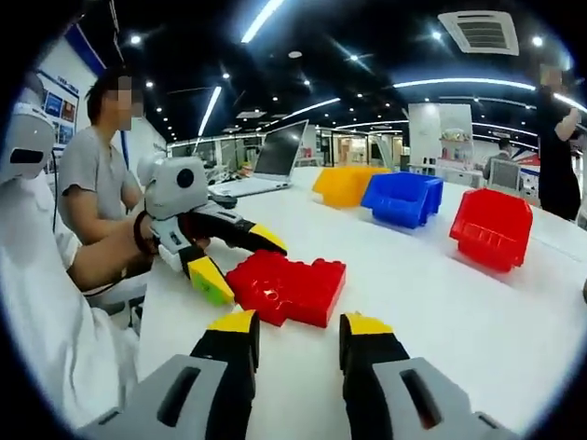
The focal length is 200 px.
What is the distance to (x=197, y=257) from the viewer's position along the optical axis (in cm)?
15.9

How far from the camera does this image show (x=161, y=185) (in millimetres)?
179

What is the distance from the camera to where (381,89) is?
338.1 centimetres

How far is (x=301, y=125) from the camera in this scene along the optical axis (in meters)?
0.675

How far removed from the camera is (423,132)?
11.728ft

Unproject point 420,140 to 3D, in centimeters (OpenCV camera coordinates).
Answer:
(302.2, -192.0, 368.8)

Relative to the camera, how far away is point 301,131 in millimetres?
664

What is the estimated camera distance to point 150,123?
4005 millimetres

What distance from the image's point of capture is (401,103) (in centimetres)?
383.3

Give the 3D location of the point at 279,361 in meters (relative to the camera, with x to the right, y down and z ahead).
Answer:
(-0.009, 0.091, 0.103)

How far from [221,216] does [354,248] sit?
0.173m

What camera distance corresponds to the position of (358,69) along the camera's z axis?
8.895 ft

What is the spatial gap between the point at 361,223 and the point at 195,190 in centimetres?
26.7

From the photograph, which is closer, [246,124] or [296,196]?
[296,196]

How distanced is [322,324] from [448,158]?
391.1 cm

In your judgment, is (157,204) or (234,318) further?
(157,204)

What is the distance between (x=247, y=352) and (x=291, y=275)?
0.100m

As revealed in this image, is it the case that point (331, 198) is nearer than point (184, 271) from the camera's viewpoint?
No

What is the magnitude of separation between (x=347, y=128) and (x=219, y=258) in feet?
18.119

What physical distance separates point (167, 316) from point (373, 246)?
0.252m

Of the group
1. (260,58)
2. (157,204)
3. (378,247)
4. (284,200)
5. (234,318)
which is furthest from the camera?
(260,58)

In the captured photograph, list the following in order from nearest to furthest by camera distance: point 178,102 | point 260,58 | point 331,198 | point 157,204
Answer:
point 157,204 → point 331,198 → point 260,58 → point 178,102

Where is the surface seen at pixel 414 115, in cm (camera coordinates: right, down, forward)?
(297.7, -262.8, 368.8)
